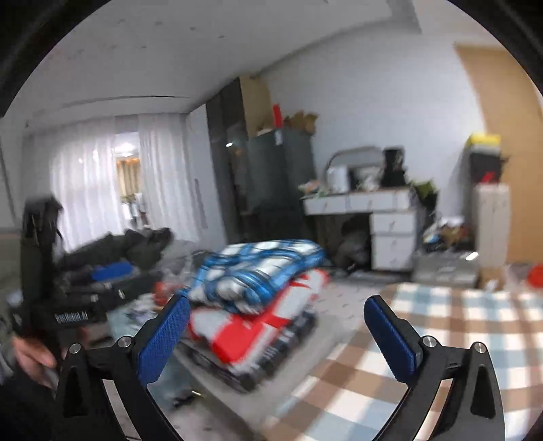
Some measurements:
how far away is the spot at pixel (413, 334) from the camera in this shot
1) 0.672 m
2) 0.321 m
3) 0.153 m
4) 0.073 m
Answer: 4
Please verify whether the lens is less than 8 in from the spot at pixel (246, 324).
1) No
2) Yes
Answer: 1
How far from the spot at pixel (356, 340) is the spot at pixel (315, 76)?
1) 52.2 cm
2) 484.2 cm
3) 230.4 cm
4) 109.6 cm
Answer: 3
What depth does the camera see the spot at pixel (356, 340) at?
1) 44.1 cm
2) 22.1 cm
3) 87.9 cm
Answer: 1
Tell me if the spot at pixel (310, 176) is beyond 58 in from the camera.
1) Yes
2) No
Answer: 1
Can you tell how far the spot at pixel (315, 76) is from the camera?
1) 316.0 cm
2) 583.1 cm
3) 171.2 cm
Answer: 3
